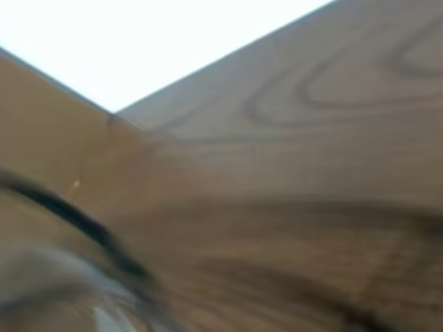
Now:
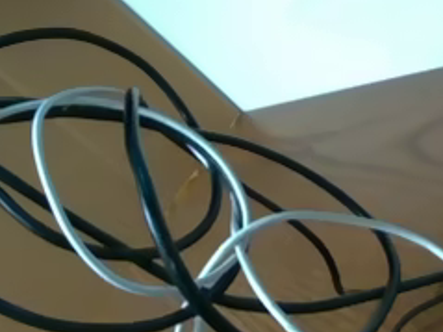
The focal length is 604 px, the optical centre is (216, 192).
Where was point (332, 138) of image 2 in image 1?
[187, 120]
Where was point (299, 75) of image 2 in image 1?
[149, 67]
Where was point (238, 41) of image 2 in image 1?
[84, 46]
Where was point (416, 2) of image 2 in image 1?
out of view
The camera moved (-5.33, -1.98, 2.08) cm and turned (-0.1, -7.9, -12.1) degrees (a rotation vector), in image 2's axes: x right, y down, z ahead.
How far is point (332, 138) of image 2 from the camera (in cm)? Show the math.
Match in image 1: (187, 120)
Lens distortion: small
With the camera's turn undone = (187, 120) rotated by (0.1, 7.9, 12.1) degrees = (286, 123)
Disparity in x = 286 - 332 = -46 px
Pixels from centre = 286 - 216 = 70 px
Depth = (focal length * move right - pixels from centre * move ahead) / disparity = (604 * (-5.33) - 70 * 2.08) / (-46) = (-3219.32 - 145.6) / (-46) = -3364.92 / (-46) = 73.2 cm
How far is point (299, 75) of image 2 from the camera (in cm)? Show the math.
Match in image 1: (149, 67)
Lens distortion: small
With the camera's turn undone = (149, 67) rotated by (0.1, 7.9, 12.1) degrees = (260, 64)
Disparity in x = 260 - 299 = -39 px
Pixels from centre = 260 - 216 = 44 px
Depth = (focal length * move right - pixels from centre * move ahead) / disparity = (604 * (-5.33) - 44 * 2.08) / (-39) = (-3219.32 - 91.52) / (-39) = -3310.84 / (-39) = 84.9 cm
